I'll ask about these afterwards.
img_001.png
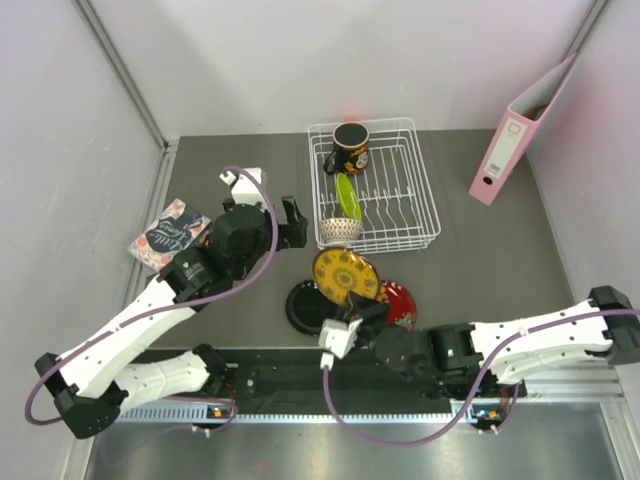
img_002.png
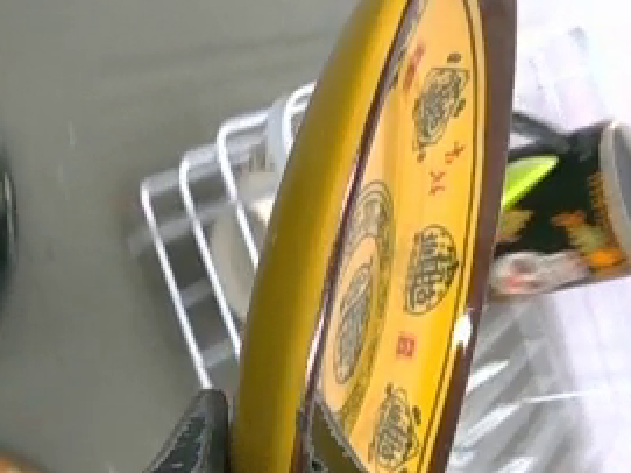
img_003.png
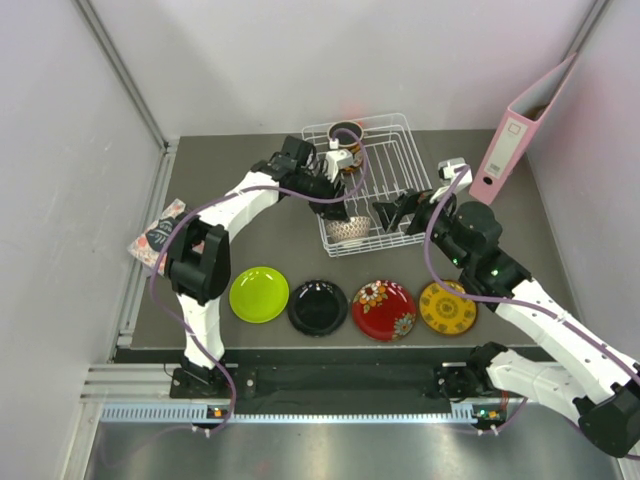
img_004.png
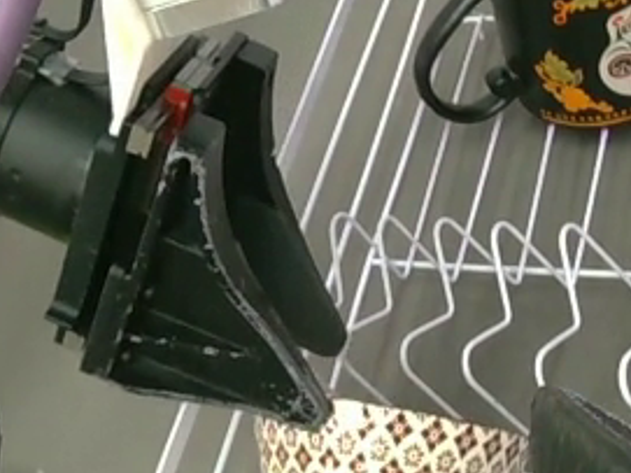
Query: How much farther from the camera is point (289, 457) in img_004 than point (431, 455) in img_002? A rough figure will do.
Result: 113 mm.
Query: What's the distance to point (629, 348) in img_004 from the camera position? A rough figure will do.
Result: 443 mm.
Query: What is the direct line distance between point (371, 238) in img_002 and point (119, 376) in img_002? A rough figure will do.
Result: 234 mm.
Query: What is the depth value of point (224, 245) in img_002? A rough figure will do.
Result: 392 mm.
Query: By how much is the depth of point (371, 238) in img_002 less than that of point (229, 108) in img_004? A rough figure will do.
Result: 131 mm.
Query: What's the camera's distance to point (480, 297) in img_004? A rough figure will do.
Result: 488 mm.
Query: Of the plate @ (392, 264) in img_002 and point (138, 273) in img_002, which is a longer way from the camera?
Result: Point (138, 273) in img_002.
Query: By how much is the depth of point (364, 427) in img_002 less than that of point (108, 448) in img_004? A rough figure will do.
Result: 311 mm.
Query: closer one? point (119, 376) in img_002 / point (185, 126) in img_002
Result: Point (119, 376) in img_002.
